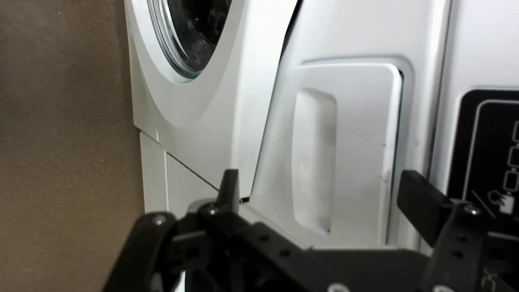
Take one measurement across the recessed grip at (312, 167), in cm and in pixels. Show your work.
Physical size ≈ 11.1 cm
Endpoints: (310, 229), (316, 91)
Size in pixels = √((316 - 310)² + (229 - 91)²) = 138 px
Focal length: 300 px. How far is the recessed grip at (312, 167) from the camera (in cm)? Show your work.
Depth = focal length · physical size / size in pixels = 300 · 11.1 / 138 = 24.1 cm
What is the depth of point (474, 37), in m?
0.14
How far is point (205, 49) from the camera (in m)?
0.44
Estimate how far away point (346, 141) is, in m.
0.19
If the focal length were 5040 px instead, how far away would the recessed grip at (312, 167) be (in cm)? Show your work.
Depth = focal length · physical size / size in pixels = 5040 · 11.1 / 138 = 405.4 cm
